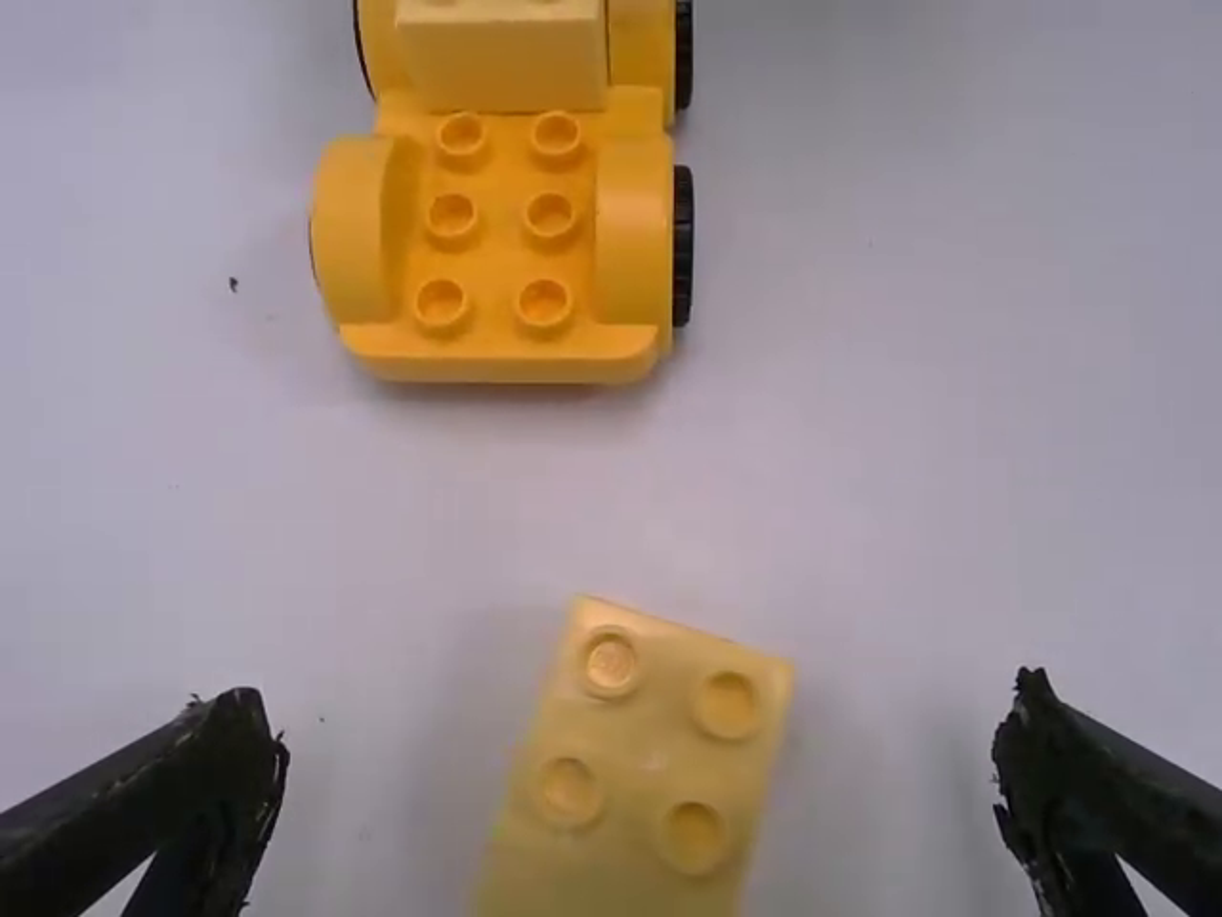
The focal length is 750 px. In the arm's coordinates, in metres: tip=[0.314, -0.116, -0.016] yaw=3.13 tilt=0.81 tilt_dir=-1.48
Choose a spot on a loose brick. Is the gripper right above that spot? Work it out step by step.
Loose brick: pixel (650, 774)
Spot straight below the gripper: (634, 736)
Offset right in the image ≈ 0.002 m
Offset up in the image ≈ -0.005 m
Image right, in the arm's axes = (cos(yaw), sin(yaw)) = (cos(3.13), sin(3.13)) = (-1.000, 0.012)
Image up, in the arm's axes = (-sin(yaw), cos(yaw)) = (-0.012, -1.000)
Move = offset right · image right + offset up · image up = 0.002 · (-1.000, 0.012) + (-0.005) · (-0.012, -1.000) = (-0.002, 0.005) m
New position = tip + move = (0.314, -0.116) + (-0.002, 0.005) = (0.312, -0.111) m
Length of the move = √((-0.002)² + 0.005²) = 0.005 m
Lined up (within 0.02 m)? 0.005 < 0.02, so yes
